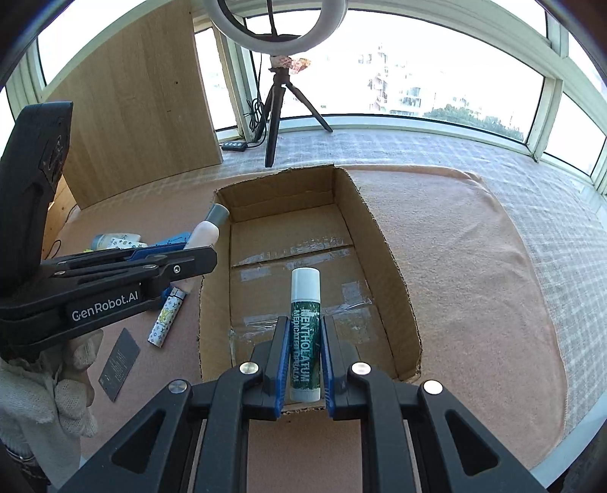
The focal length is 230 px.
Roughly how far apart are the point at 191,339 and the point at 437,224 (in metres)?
0.349

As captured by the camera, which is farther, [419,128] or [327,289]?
[419,128]

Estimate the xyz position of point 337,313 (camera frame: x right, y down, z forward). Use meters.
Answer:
(0.033, 0.050, 0.230)

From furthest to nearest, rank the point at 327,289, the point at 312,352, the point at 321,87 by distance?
the point at 321,87 → the point at 327,289 → the point at 312,352

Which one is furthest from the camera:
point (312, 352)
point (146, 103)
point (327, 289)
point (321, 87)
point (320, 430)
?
point (321, 87)

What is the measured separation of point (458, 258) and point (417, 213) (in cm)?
9.0

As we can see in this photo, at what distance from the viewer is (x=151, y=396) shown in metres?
0.193

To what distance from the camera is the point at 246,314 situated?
0.789ft

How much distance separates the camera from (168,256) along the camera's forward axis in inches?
4.86

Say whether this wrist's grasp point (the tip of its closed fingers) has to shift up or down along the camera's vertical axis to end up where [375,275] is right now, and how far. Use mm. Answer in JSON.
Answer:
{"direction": "up", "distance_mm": 24}

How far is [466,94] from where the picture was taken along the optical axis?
38.3cm

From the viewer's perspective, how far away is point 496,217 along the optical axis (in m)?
0.287

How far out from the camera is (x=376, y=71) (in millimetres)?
391

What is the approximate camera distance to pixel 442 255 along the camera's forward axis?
26.2 cm

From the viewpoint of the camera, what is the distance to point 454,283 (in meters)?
0.238

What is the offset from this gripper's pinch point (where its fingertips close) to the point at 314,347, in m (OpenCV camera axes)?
(0.004, 0.004, -0.022)

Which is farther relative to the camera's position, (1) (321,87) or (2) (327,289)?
(1) (321,87)

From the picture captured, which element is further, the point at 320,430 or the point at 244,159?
the point at 244,159

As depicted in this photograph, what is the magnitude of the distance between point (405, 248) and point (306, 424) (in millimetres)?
228

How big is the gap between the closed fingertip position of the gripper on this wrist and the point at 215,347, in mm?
104

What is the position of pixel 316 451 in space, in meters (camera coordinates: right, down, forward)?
(0.010, 0.168, 0.160)

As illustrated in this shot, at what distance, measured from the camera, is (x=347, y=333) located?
0.216 metres

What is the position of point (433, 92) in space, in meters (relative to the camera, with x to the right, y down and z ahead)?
(0.323, -0.430, 0.407)

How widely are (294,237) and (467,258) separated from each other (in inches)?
9.12

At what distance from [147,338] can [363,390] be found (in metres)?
0.277

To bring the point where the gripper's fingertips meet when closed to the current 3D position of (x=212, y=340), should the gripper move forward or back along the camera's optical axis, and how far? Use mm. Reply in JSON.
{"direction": "forward", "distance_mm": 55}

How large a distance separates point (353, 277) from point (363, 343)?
76 millimetres
